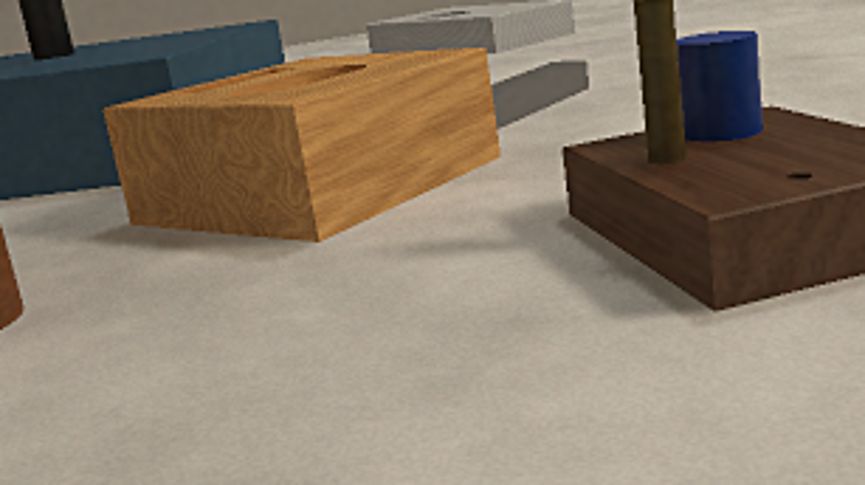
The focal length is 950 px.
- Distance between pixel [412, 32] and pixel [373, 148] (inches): 13 inches
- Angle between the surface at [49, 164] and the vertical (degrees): 0°
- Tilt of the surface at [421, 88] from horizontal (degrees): 90°
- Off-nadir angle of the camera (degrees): 73°
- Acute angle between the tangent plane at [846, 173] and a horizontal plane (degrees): 2°
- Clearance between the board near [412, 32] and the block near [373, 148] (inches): 8 inches
